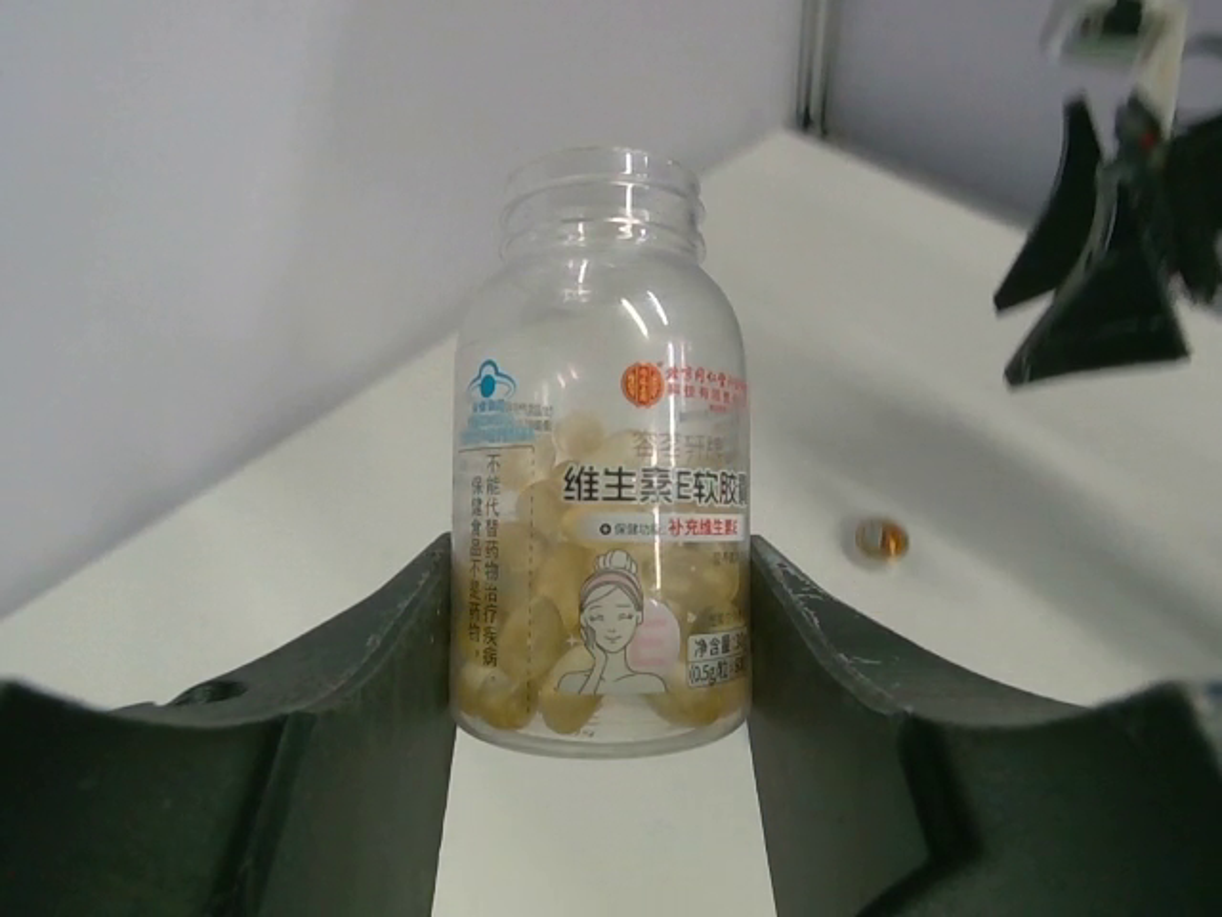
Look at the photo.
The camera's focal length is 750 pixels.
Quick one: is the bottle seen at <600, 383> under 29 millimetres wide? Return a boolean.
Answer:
false
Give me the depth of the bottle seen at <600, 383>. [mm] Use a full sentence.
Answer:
The bottle seen at <600, 383> is at a depth of 110 millimetres.
